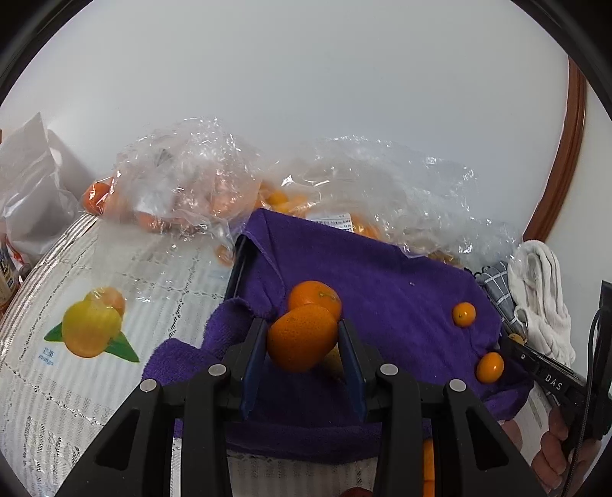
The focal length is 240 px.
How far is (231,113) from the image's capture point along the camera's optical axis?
263mm

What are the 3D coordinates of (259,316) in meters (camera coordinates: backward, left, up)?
(-0.155, 0.029, -0.035)

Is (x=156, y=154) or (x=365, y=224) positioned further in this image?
(x=365, y=224)

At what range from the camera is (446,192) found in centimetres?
29.1

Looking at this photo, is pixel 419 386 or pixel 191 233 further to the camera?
pixel 191 233

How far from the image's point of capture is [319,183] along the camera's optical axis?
26.1 cm

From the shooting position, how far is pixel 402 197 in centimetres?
30.6

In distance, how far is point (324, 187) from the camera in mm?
263

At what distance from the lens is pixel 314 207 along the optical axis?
0.263 metres

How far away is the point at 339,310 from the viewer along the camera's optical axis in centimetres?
17.3

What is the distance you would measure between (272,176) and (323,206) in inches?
2.78

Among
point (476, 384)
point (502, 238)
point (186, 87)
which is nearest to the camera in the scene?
point (476, 384)

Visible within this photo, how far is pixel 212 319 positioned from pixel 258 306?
43 millimetres

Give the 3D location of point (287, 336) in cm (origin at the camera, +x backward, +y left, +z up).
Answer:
(-10.8, 0.7, -3.4)

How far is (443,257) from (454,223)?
54 millimetres

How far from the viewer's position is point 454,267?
0.958ft

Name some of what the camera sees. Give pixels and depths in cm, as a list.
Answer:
- orange mandarin (300,340): 10.8 cm
- purple towel (383,291): 24.9 cm

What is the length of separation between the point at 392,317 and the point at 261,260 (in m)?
0.139
